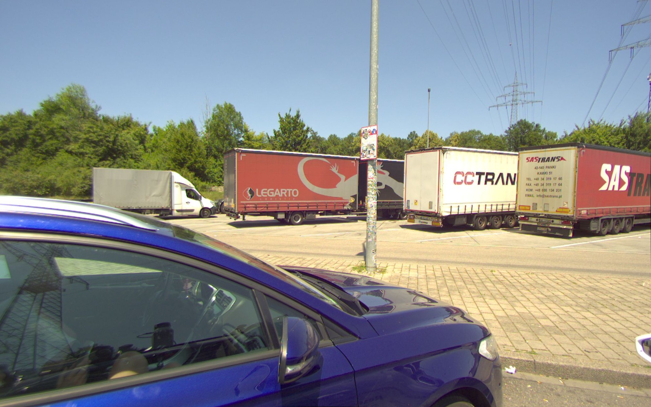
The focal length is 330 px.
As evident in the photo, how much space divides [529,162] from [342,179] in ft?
32.4

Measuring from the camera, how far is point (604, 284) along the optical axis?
5690 mm

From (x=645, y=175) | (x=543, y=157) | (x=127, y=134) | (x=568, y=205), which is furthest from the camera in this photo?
(x=127, y=134)

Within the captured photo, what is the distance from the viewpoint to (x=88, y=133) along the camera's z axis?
3615 centimetres

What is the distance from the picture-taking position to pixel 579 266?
7.83 metres

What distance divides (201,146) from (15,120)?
889 inches

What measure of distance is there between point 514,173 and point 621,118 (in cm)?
3180

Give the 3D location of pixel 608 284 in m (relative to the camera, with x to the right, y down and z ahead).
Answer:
(4.75, 1.29, 5.66)

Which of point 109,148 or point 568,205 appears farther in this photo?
point 109,148

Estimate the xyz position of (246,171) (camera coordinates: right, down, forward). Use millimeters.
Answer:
(-4294, -1760, 17518)

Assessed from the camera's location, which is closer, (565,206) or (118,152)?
(565,206)

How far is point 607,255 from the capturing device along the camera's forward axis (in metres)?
9.96

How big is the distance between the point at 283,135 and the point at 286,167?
83.9ft

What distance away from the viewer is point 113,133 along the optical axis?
36.2 meters

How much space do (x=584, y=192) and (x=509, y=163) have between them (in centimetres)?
421

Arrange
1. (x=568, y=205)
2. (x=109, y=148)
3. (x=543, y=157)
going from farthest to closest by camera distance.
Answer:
(x=109, y=148), (x=543, y=157), (x=568, y=205)

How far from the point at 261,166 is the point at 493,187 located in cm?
1249

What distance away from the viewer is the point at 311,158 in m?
19.4

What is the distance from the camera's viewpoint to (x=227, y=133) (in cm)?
4033

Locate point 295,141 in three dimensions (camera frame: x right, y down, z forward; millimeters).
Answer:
(-4371, -8376, 45030)

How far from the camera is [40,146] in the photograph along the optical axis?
127 feet

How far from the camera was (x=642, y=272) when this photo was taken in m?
7.28
